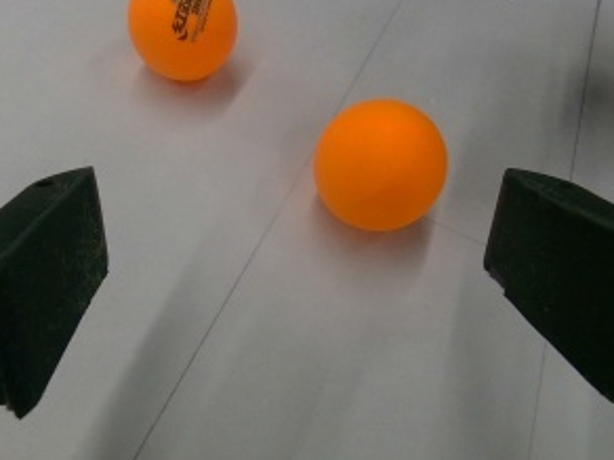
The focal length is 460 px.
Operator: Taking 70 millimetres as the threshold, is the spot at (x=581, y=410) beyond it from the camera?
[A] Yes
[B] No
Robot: A
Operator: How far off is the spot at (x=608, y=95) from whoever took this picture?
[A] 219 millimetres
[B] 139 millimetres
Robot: A
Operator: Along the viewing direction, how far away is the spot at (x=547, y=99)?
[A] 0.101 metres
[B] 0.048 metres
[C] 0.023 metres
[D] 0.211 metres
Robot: D
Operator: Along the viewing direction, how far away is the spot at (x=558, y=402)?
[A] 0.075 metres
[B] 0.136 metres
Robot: B
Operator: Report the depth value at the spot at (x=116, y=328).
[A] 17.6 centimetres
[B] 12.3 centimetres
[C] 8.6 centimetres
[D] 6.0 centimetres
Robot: B
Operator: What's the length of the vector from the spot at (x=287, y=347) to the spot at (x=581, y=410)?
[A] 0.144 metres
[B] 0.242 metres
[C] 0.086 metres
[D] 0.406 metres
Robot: C
